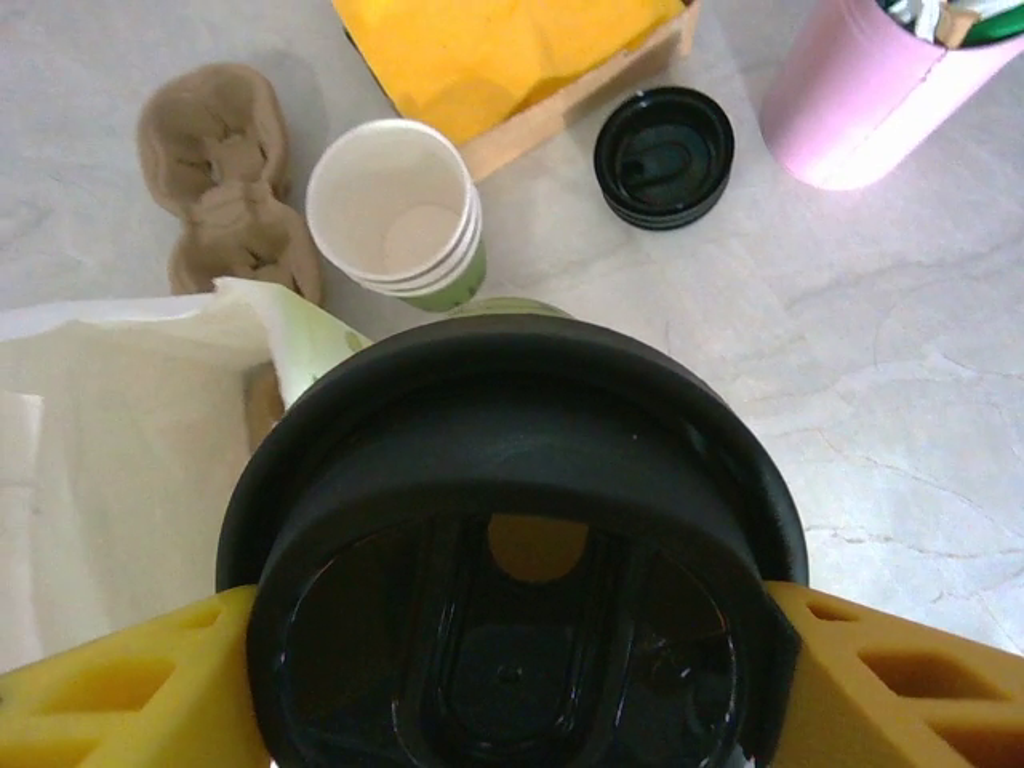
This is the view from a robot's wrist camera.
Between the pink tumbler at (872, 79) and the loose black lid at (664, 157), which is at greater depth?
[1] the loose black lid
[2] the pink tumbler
[1]
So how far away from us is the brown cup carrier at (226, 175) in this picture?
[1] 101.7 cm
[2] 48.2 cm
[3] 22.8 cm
[2]
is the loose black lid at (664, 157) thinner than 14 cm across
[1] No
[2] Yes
[2]
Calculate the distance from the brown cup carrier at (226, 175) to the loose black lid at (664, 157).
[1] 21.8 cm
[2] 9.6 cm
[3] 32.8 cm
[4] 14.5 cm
[3]
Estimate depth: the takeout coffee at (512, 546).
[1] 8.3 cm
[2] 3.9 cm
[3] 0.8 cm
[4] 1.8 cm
[1]
